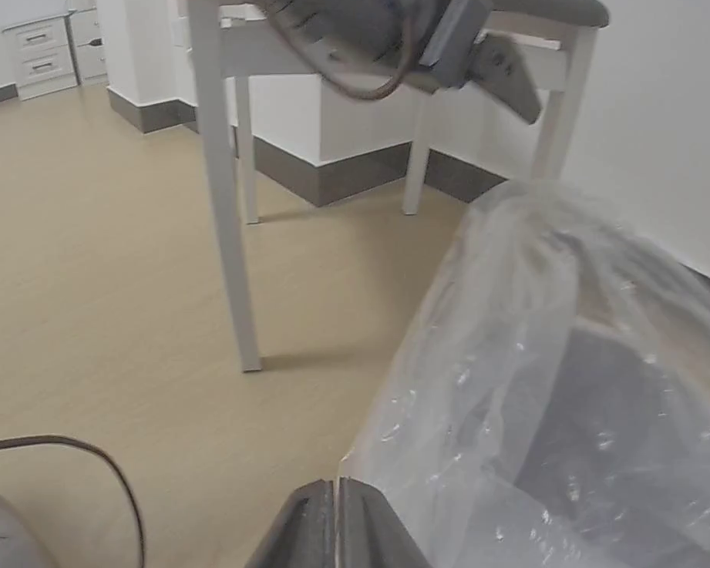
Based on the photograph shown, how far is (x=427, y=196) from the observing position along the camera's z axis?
0.916 meters

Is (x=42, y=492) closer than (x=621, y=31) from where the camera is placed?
Yes

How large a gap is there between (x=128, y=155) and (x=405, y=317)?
1.004m

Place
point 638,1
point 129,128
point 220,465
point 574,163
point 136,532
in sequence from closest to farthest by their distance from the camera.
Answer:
1. point 136,532
2. point 220,465
3. point 638,1
4. point 574,163
5. point 129,128

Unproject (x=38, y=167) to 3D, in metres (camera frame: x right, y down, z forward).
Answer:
(-0.989, -0.366, 1.004)

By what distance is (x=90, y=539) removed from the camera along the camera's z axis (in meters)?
0.299

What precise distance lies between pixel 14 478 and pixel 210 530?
24.3cm

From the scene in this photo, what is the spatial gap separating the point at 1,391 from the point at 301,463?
0.423 meters

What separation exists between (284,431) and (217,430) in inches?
3.02

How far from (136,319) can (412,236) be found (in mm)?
518

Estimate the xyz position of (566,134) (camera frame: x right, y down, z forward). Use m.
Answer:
(0.219, -0.152, 0.369)

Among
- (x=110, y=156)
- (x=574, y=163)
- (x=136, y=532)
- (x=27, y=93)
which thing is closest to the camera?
(x=136, y=532)

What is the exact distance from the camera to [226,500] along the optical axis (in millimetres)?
355

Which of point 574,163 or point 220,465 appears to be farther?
point 574,163

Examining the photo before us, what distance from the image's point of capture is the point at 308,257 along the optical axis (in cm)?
69.7

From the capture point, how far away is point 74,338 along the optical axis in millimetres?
501

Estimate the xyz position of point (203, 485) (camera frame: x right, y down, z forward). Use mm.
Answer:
(-153, 206, 365)

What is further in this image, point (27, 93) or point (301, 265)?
point (27, 93)

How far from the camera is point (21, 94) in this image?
187.7cm

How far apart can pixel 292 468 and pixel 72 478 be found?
0.797 feet

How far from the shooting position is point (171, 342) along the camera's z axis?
1.680 ft

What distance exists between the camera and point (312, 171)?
2.637 ft

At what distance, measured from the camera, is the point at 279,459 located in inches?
15.70
